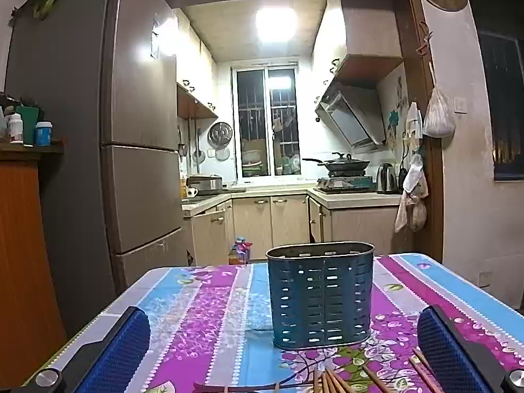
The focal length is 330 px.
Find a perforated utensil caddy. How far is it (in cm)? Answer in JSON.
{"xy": [319, 283], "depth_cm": 43.2}
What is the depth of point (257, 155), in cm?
386.4
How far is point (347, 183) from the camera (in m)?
2.409
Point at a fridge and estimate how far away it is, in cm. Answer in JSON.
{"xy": [89, 62], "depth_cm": 89.4}
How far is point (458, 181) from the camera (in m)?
1.579
